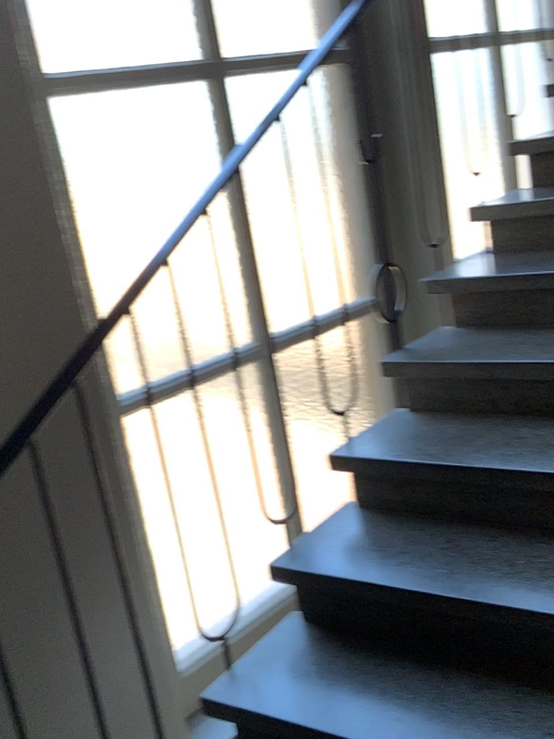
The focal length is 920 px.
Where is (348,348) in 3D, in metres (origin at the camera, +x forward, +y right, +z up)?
(3.18, 0.25, 0.07)

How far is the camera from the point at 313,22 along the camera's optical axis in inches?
121

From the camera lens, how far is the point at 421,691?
6.02 ft

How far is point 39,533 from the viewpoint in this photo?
6.66 feet

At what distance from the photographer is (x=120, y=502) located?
2.18m

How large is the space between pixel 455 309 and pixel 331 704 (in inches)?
51.0

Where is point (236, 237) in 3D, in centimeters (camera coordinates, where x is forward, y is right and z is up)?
(220, -10, 32)

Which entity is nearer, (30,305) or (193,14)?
(30,305)

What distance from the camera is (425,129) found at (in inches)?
122

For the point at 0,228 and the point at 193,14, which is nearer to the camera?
the point at 0,228

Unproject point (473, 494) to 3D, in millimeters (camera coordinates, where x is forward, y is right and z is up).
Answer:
(2170, 460, -295)

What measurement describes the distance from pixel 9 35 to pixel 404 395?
1371mm

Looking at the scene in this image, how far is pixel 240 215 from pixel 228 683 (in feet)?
3.50

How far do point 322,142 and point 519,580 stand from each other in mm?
1840

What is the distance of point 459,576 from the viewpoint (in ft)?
6.43

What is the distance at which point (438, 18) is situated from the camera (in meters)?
3.73

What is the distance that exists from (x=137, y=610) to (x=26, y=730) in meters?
0.38

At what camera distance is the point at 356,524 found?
7.48ft

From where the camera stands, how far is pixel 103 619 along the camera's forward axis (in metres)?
2.18

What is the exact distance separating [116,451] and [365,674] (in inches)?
30.1
